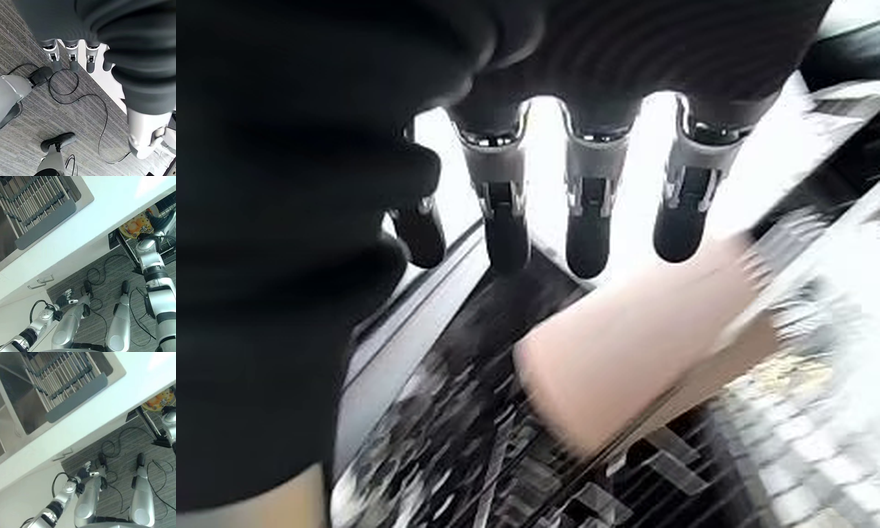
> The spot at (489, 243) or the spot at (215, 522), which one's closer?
the spot at (215, 522)
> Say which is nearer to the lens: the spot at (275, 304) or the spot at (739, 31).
the spot at (275, 304)
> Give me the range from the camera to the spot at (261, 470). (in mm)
64 millimeters
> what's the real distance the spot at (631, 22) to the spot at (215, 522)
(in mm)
76 millimeters
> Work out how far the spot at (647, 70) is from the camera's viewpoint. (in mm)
82 millimeters
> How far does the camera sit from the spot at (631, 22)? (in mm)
74 millimeters
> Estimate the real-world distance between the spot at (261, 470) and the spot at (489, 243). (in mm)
120 millimeters
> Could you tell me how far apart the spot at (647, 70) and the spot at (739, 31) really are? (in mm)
12 millimeters
